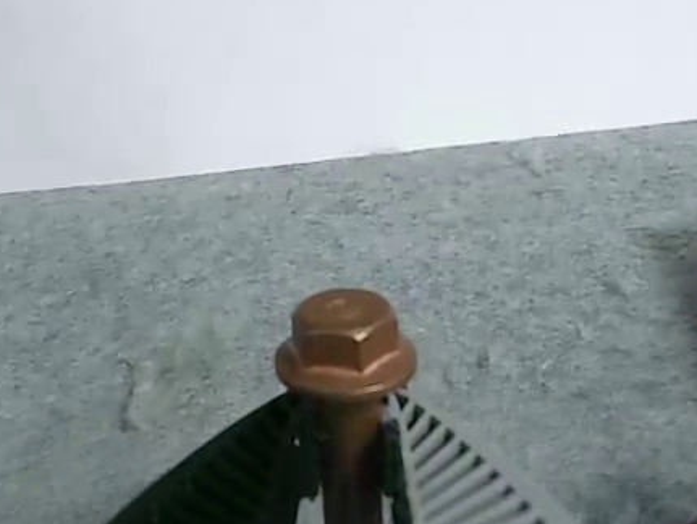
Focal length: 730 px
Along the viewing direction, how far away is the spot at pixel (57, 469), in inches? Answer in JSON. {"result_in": 10.4}
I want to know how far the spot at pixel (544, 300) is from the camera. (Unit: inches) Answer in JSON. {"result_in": 12.9}
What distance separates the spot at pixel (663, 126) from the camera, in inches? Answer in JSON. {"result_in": 18.3}
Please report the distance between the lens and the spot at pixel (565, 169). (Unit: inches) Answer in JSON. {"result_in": 16.9}
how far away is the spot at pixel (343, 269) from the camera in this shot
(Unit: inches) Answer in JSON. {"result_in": 14.2}
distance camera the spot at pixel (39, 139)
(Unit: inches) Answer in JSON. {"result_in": 17.7}
